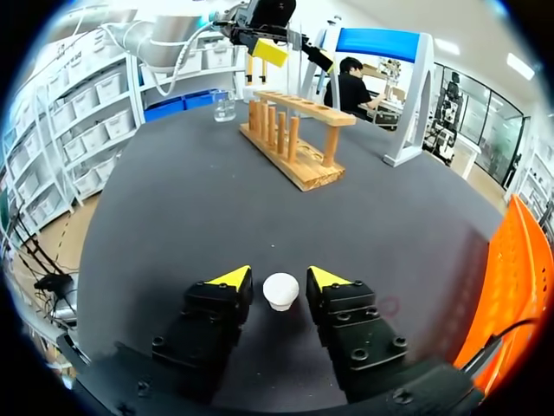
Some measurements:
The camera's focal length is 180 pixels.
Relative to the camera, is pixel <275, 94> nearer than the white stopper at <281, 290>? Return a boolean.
false
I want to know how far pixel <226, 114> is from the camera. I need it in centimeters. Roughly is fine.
42 cm
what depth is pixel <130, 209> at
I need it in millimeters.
180 mm
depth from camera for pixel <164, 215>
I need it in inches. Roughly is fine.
7 in
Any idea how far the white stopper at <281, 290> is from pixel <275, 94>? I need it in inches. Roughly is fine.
12 in
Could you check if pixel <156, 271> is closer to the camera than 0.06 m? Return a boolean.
false
